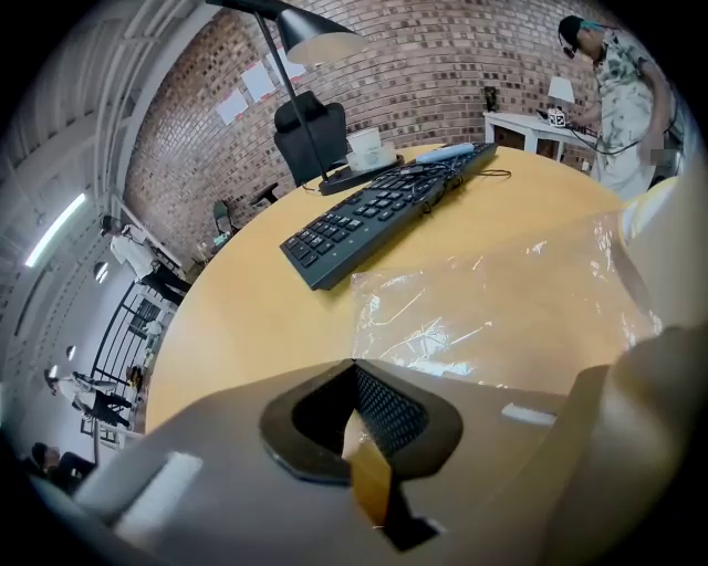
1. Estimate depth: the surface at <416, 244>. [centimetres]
Roughly 16 cm.
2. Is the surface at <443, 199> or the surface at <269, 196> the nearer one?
The surface at <443, 199>.
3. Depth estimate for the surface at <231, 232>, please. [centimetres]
Roughly 173 cm.
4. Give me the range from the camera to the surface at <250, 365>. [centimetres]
Roughly 14 cm.
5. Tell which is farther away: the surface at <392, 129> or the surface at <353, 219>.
The surface at <392, 129>.
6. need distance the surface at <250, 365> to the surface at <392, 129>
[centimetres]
Roughly 158 cm.
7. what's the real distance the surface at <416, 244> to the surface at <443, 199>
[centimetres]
Roughly 10 cm.
